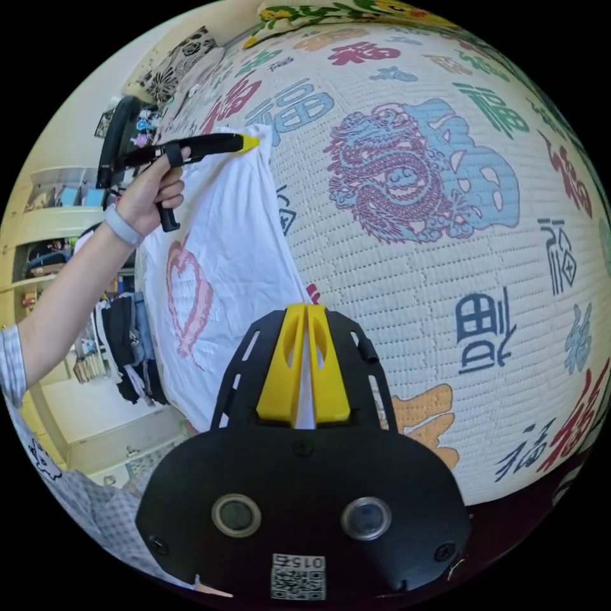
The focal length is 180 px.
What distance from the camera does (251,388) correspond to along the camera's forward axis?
0.220 feet

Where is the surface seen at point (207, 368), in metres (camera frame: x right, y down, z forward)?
(-0.183, 0.105, 0.295)

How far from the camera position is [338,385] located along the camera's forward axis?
6.8 centimetres

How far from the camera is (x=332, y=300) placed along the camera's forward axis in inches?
6.20

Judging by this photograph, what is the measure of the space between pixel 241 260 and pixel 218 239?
2.46 inches

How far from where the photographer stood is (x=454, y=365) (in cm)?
11.2

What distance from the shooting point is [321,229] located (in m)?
0.152

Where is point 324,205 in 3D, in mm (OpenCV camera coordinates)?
(17, -96, 146)

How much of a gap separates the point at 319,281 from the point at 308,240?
4.0 cm

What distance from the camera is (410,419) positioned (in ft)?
0.435

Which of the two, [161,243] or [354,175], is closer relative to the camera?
[354,175]

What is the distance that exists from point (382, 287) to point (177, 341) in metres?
0.447

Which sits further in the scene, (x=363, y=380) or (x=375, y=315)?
(x=375, y=315)

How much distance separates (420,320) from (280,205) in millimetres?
171

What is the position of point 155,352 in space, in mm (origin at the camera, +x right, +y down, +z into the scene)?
(-584, 159, 540)

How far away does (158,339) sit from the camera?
0.474 meters

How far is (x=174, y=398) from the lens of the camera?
494 mm

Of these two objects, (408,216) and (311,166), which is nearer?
(408,216)

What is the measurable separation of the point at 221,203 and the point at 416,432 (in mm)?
365

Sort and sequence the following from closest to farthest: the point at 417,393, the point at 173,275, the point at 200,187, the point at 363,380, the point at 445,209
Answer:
the point at 363,380 → the point at 445,209 → the point at 417,393 → the point at 200,187 → the point at 173,275

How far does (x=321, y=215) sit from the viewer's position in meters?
0.150

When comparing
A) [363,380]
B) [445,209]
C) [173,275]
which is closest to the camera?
[363,380]

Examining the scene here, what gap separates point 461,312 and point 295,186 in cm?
18.8
